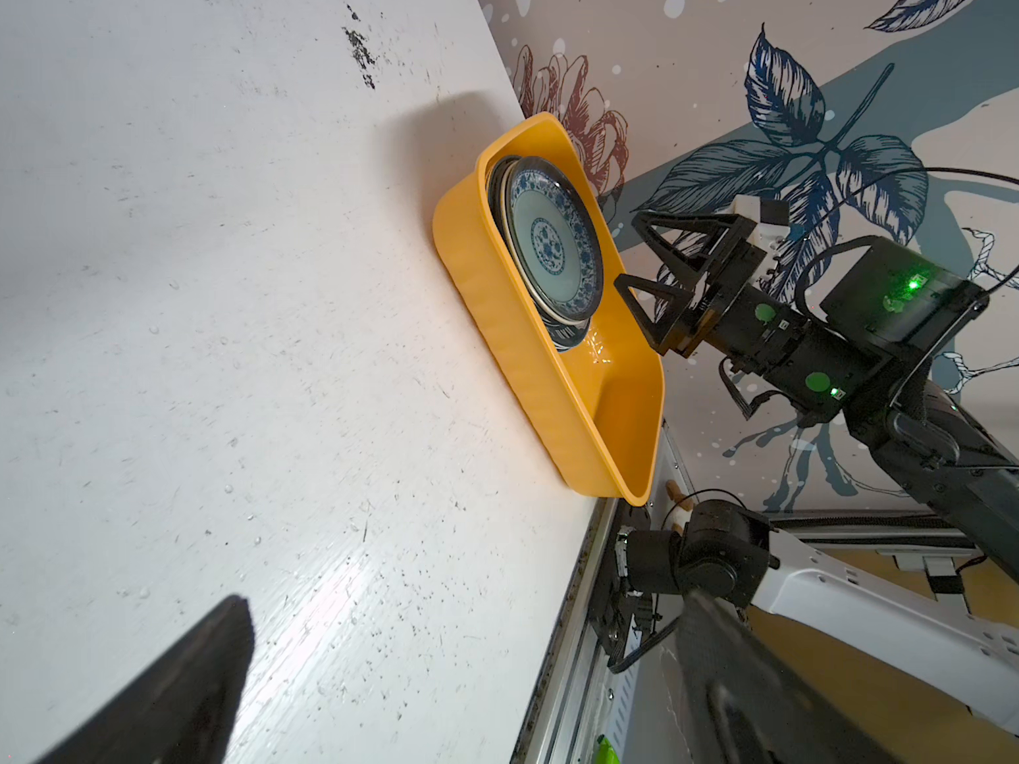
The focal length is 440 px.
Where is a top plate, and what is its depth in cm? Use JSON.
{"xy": [552, 235], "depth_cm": 44.1}
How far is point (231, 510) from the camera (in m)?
0.221
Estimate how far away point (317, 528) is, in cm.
25.3
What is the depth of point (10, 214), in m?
0.181
